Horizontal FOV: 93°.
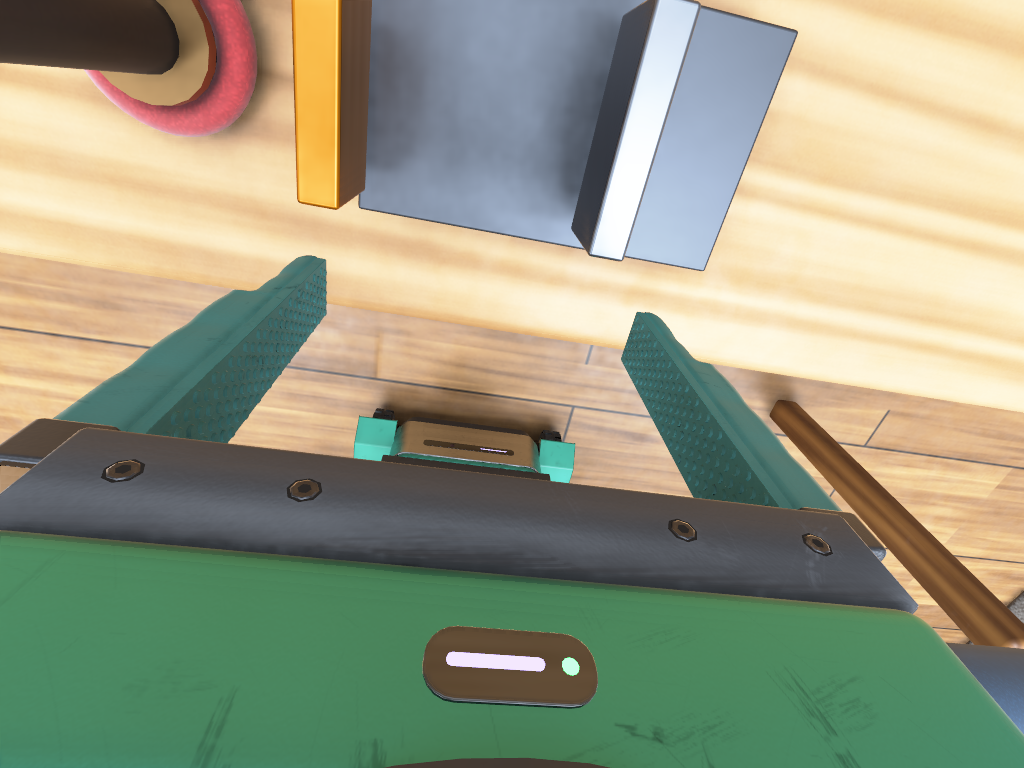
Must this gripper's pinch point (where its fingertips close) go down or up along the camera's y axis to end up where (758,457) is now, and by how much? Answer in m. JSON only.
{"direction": "down", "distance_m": 0.049}

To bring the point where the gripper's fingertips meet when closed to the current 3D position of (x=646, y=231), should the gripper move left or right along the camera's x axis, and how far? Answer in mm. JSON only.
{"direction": "right", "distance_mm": 95}

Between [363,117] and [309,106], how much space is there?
0.045m

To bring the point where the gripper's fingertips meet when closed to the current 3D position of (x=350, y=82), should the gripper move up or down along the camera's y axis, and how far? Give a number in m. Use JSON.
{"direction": "up", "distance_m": 0.095}

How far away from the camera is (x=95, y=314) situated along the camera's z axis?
1110 mm

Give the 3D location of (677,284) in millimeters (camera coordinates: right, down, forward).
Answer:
(123, -74, 359)

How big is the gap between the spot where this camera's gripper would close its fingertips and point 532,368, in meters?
1.029

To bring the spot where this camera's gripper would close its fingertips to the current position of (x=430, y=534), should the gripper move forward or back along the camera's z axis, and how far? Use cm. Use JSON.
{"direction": "back", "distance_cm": 13.8}

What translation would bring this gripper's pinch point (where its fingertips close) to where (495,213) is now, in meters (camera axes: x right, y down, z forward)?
(0.002, -0.071, 0.083)

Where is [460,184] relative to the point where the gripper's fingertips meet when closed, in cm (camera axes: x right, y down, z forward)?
(-1.8, -8.5, 7.4)

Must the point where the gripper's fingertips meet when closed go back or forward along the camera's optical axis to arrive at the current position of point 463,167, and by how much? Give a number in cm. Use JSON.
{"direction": "forward", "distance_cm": 7.0}

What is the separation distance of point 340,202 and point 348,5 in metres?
0.071

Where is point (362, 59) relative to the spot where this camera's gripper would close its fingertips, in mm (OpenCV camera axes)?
(-54, -114, 9)

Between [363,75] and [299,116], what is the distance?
4.7 centimetres

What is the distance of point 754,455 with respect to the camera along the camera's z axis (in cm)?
12.3

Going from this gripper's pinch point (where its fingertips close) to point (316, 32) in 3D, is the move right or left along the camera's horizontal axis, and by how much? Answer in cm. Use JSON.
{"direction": "left", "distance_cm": 6.0}

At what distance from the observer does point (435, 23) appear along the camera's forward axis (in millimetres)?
242

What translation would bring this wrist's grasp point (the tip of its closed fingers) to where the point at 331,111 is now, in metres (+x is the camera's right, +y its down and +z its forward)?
(-0.060, -0.078, -0.014)

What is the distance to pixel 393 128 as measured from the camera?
0.866 ft

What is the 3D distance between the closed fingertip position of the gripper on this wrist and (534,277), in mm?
155
